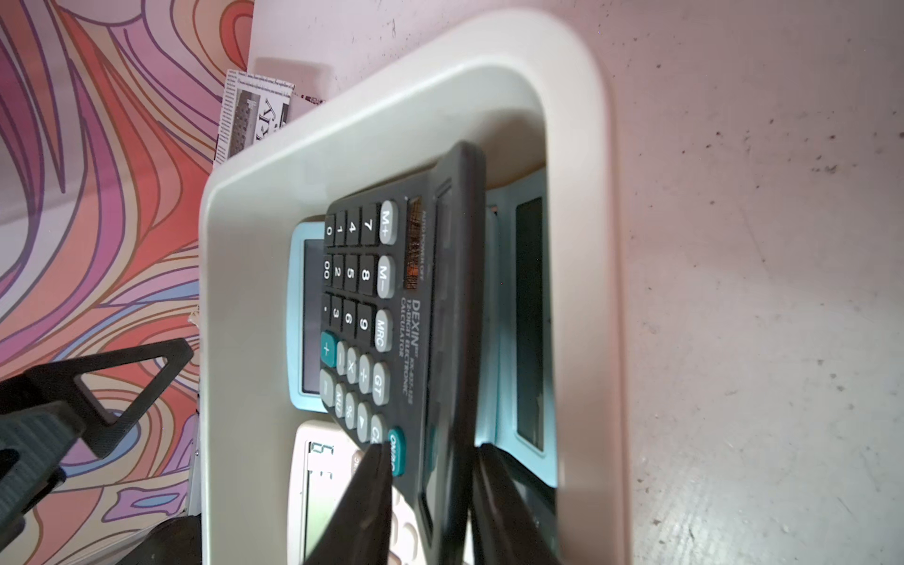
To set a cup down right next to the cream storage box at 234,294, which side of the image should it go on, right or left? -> left
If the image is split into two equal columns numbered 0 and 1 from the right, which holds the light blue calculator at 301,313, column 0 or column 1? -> column 1
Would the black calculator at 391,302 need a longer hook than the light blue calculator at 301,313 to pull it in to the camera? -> no
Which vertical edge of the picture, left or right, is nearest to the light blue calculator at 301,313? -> left
